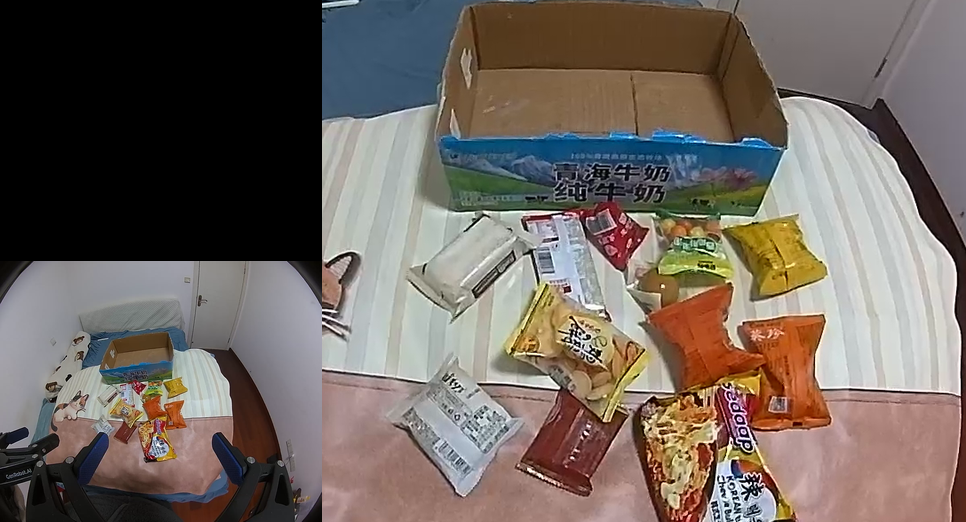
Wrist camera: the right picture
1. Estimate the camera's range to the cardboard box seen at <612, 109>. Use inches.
~19.8 in
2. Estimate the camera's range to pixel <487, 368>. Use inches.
~13.7 in
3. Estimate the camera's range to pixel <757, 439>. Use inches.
~13.4 in
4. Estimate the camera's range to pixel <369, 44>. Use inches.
~43.9 in
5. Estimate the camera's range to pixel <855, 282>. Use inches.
~16.6 in
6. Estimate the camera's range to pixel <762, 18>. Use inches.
~71.1 in
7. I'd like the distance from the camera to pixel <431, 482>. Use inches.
~11.7 in
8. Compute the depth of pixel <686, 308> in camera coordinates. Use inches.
~14.7 in
